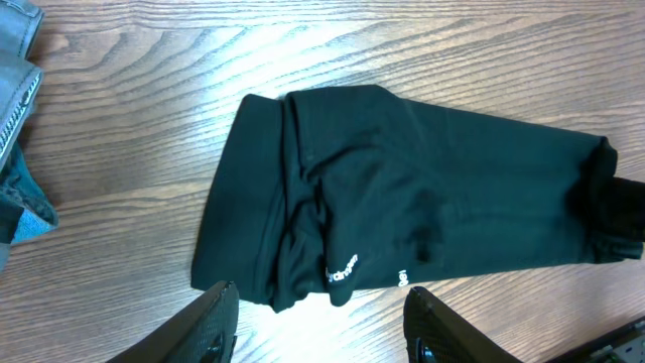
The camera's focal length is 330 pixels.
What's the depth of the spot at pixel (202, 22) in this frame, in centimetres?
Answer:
26.7 cm
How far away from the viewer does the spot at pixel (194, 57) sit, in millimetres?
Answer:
269 mm
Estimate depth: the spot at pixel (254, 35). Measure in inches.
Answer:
11.1 in
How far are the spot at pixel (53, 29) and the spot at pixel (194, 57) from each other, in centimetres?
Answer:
9.6 cm
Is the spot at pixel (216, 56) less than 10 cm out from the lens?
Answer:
nope
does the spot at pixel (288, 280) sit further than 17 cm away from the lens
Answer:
yep
